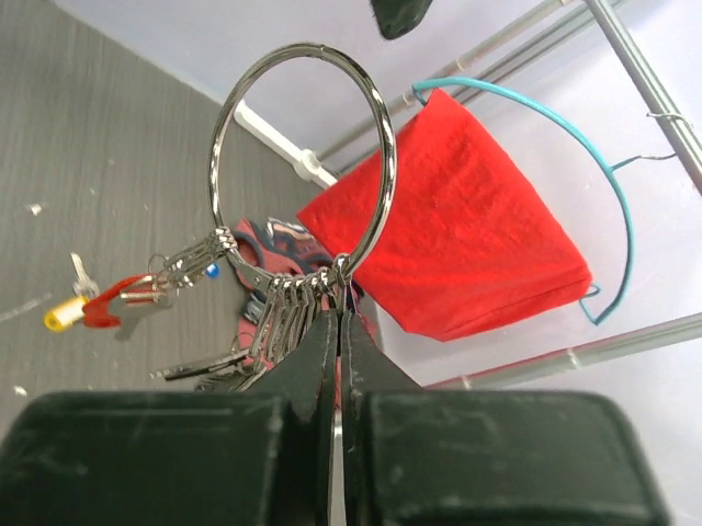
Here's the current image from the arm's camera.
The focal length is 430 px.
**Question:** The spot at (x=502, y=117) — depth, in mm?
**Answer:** 830 mm.

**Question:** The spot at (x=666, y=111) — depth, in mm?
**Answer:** 444 mm.

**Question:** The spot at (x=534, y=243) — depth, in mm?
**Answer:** 525 mm.

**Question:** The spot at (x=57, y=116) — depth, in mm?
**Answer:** 511 mm.

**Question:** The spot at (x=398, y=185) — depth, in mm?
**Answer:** 522 mm.

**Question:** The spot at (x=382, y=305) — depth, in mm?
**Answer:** 623 mm.

